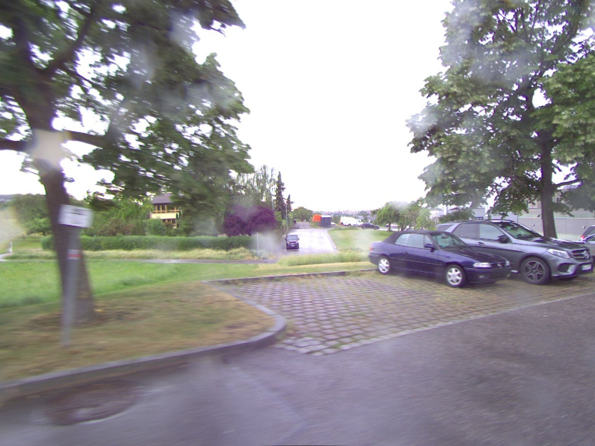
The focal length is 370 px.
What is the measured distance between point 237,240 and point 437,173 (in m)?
36.2

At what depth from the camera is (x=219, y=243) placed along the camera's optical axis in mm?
45544

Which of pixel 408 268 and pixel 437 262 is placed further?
pixel 408 268

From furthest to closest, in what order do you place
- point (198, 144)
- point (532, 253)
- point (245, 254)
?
point (245, 254) → point (532, 253) → point (198, 144)

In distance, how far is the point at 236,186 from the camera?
2041 inches

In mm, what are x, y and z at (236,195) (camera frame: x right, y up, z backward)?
(-8999, 3838, -54076)

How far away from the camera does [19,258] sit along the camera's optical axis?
41629 mm

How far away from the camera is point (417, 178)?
1400 centimetres

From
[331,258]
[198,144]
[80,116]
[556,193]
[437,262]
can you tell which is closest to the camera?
[198,144]

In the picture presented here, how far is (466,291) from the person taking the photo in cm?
833

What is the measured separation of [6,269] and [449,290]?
35.3 metres

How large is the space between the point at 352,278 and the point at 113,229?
1786 inches

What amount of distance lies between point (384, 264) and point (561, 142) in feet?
19.1

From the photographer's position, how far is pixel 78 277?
17.9 ft

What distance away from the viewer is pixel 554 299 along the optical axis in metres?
7.50

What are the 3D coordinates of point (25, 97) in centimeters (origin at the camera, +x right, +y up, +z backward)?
(-288, 128, -397)

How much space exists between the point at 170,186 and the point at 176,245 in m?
42.8

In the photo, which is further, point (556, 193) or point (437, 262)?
point (556, 193)

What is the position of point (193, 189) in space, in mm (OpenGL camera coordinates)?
(-1815, 561, -6462)

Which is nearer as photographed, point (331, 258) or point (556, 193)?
point (556, 193)

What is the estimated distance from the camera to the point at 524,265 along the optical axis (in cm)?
1006

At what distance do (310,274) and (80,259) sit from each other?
607cm

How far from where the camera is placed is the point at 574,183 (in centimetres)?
1206
